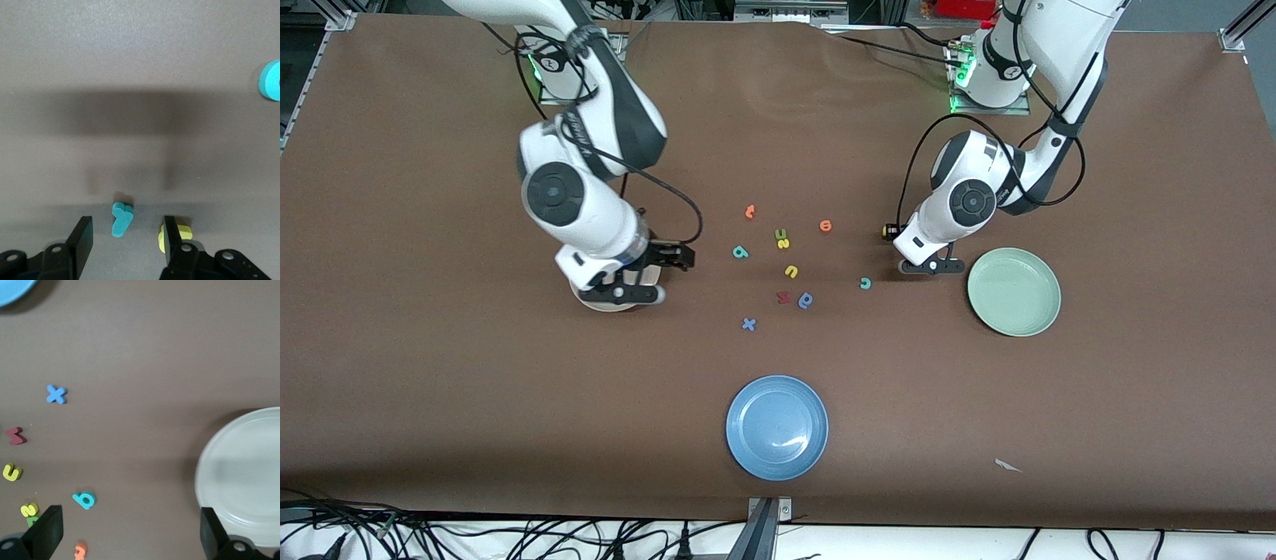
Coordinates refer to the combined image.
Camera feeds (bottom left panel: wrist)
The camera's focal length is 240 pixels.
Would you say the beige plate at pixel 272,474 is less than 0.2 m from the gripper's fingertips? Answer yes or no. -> no
